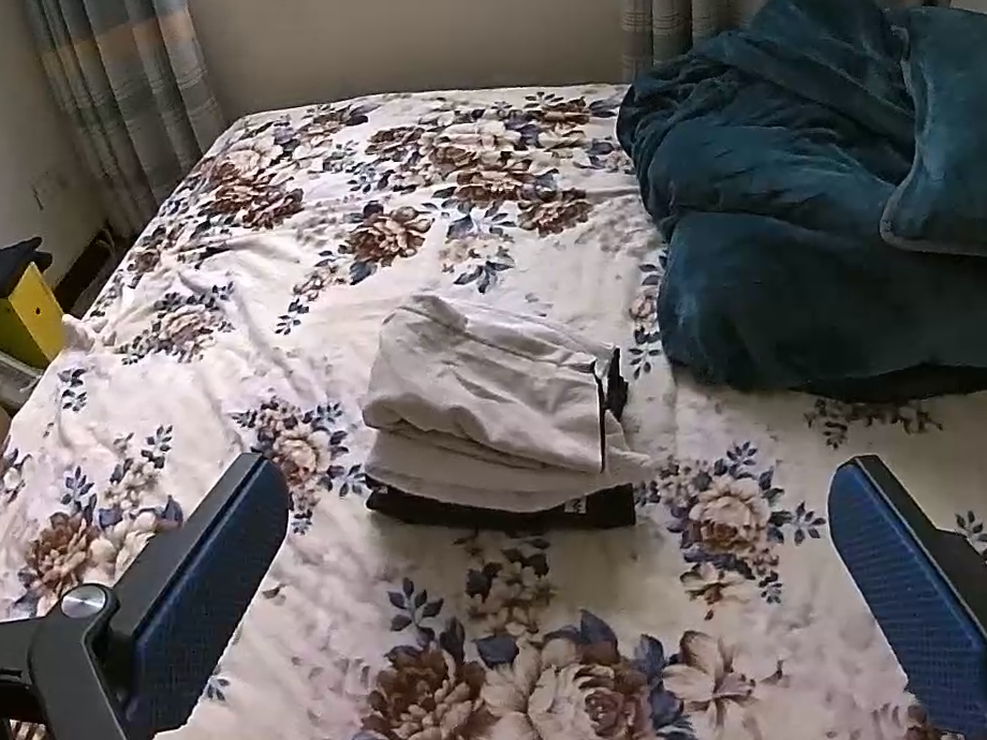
<question>The cream garment at pixel 486,407 — how wide is it in reality, in cm? Digits only.</question>
<answer>29.8</answer>
<question>What's the length of the vector from the dark teal blanket at pixel 892,204 to the cream garment at pixel 486,407, in cm? Digits only.</question>
<answer>53.5</answer>
<question>Need depth of the dark teal blanket at pixel 892,204 from the camera. I need it in cm. Digits only.</question>
<answer>73.4</answer>
